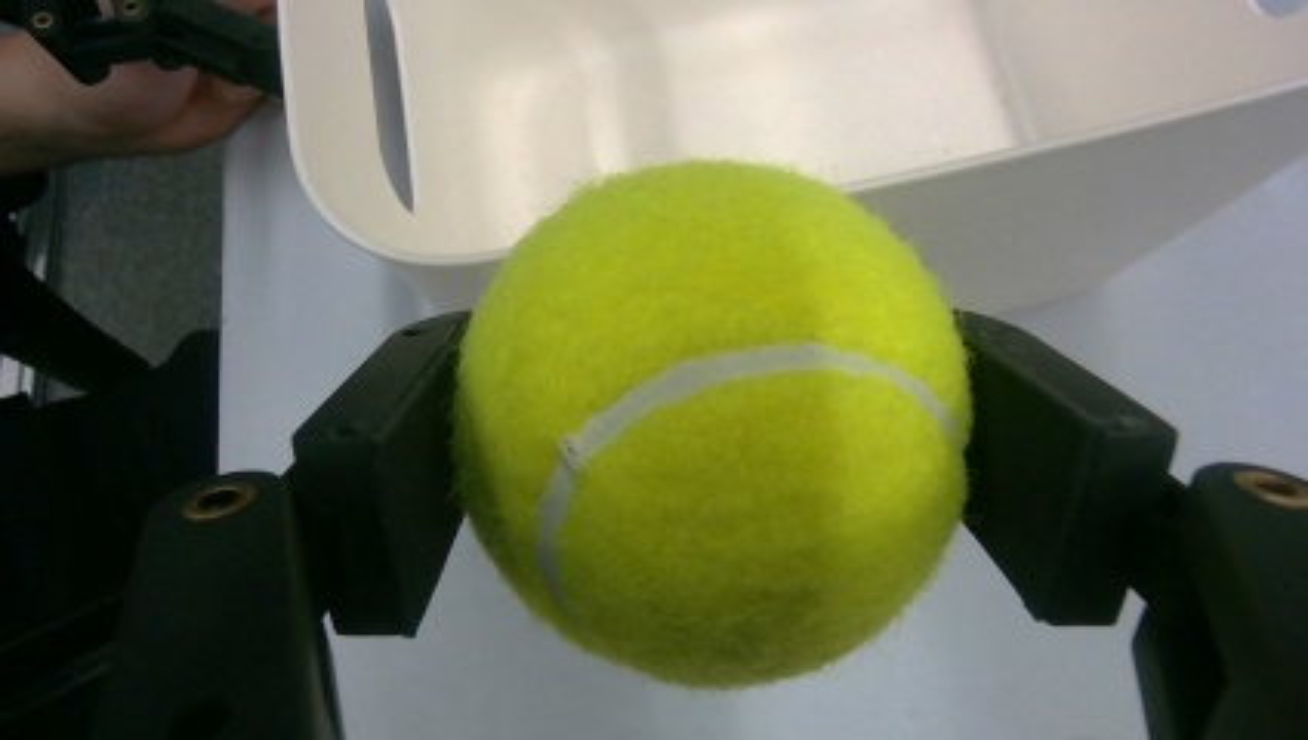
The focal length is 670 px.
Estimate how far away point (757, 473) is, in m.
0.070
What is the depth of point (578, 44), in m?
0.298
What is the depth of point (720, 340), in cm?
7.1
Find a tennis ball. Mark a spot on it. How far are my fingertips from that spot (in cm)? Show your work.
Where the fingertips would meet: at (706, 408), depth ≈ 11.2 cm
Tennis ball: at (714, 408), depth ≈ 7.0 cm
Ahead = object depth − fingertip depth = 7.0 − 11.2 = -4.2 cm
Right of the fingertips ≈ -0.2 cm
Down from the fingertips ≈ -0.2 cm
Straight-line distance = √(ahead² + right² + down²) = √((-4.2)² + (-0.2)² + (-0.2)²) = 4.2 cm
